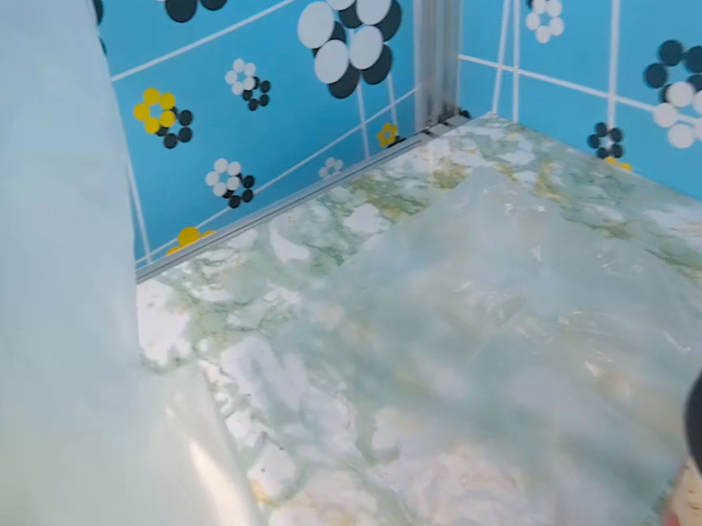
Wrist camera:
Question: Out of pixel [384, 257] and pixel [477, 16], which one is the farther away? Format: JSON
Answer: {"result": "pixel [477, 16]"}

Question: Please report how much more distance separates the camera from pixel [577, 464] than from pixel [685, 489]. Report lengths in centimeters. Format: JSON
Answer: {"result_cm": 15.2}

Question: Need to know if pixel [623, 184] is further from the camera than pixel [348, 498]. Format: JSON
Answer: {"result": true}

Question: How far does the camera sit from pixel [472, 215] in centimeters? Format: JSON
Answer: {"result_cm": 56.7}

